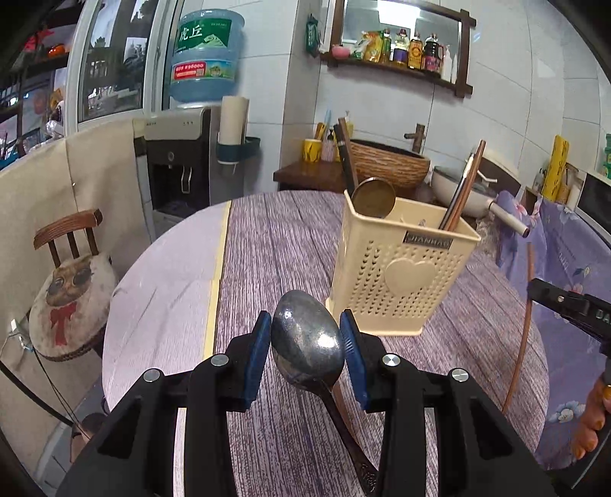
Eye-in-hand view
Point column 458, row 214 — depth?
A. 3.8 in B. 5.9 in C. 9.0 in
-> C
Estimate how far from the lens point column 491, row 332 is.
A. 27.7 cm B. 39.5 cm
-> A
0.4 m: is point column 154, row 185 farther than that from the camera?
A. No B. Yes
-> B
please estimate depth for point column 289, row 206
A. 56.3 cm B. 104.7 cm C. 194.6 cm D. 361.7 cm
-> A
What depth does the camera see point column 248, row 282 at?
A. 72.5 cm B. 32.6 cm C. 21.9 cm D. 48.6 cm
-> B
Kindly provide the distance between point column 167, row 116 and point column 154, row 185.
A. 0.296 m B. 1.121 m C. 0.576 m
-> A
